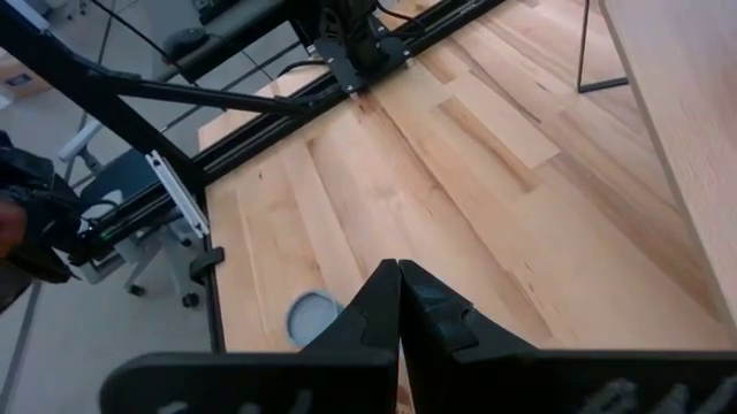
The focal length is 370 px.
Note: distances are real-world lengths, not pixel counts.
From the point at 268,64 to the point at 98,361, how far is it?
179.7 cm

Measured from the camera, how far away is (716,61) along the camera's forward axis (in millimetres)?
254

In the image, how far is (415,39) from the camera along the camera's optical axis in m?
0.628

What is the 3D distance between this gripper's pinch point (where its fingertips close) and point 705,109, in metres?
0.259

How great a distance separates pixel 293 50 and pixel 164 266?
1476 millimetres

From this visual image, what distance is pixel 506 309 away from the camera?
1.184 feet

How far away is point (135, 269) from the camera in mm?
1847

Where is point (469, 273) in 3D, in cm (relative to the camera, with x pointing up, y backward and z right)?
(-6.6, -39.5, 10.8)

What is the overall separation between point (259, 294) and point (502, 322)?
0.985 ft

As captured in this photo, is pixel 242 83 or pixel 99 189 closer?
pixel 99 189

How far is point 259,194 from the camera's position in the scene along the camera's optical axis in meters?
0.593

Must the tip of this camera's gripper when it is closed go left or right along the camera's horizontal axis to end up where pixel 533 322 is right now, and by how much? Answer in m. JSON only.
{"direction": "right", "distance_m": 0.145}

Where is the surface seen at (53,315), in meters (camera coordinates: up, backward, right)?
(-0.582, -2.041, -1.731)

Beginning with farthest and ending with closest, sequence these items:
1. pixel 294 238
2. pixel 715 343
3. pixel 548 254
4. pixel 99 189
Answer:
1. pixel 99 189
2. pixel 294 238
3. pixel 548 254
4. pixel 715 343

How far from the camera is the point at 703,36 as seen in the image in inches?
10.60

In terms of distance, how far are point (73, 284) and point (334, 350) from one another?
8.873 feet

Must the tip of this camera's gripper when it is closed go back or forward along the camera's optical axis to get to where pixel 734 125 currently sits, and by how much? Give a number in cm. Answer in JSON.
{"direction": "forward", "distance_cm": 11.8}

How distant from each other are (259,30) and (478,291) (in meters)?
0.792

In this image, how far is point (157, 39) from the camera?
90.4cm

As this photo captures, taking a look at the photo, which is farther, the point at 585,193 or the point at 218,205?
the point at 218,205

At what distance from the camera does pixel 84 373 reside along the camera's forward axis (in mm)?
1714

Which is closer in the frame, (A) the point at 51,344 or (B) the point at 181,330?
(B) the point at 181,330

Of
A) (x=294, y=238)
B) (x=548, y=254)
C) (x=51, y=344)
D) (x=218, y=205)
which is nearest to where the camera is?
(x=548, y=254)

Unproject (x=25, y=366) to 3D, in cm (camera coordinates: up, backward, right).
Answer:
(-79.9, -189.9, -174.7)

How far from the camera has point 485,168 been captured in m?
0.456

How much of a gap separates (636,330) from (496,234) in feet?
0.488

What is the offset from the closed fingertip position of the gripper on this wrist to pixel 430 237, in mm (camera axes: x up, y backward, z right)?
(-13, -327, 63)
